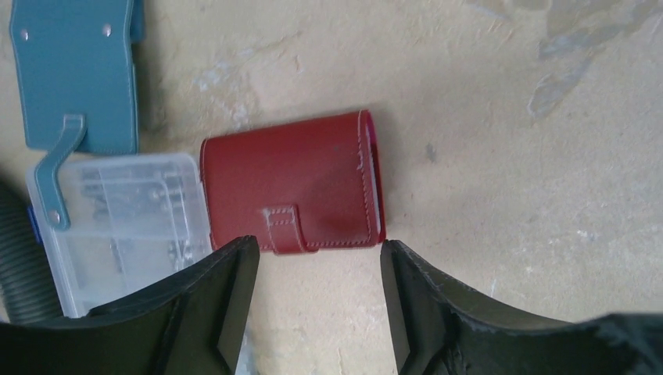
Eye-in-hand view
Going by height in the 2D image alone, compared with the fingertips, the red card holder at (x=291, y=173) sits higher.
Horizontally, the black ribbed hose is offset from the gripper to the left.
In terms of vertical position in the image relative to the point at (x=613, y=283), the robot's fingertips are further up.
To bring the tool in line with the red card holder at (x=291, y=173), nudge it left.
